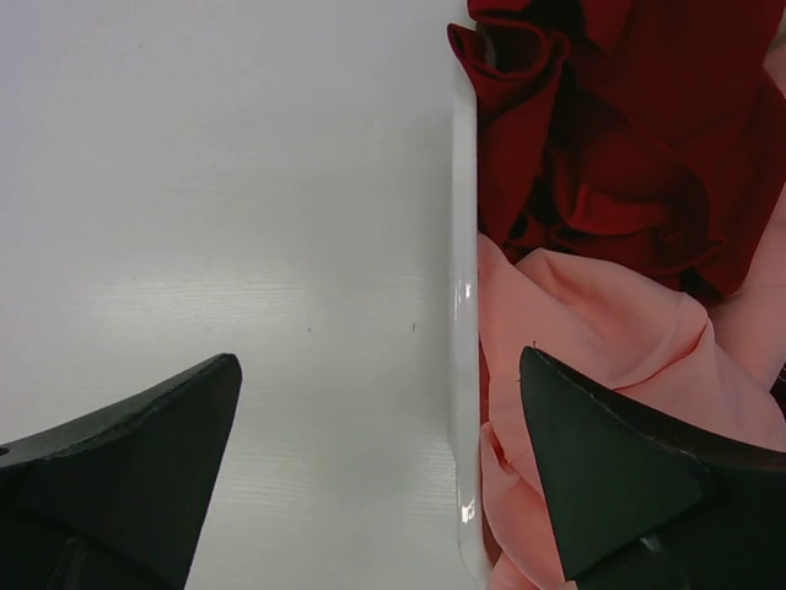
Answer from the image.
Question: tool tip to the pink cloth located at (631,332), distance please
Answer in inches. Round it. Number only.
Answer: 8

